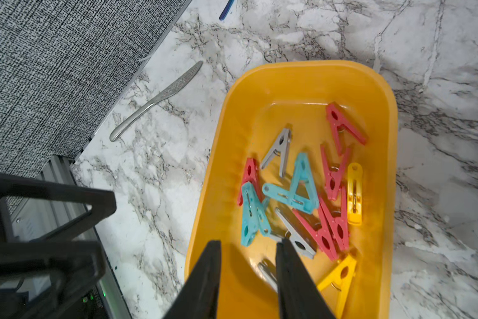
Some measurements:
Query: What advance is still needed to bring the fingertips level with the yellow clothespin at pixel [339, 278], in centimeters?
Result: 5.6 cm
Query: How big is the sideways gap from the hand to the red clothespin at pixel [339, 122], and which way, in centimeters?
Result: right 10.0 cm
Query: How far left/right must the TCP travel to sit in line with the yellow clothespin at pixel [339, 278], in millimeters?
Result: right 84 mm
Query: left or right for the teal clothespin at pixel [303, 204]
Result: right
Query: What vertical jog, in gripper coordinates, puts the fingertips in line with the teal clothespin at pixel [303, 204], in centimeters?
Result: down 7.4 cm
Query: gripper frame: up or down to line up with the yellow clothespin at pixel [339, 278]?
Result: down
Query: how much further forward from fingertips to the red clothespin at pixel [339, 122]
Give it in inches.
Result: 6.0 in
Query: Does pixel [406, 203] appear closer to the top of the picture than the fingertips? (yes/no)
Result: yes
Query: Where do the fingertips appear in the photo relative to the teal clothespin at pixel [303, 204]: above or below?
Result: below
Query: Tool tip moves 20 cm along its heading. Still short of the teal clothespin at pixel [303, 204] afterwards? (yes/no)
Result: no
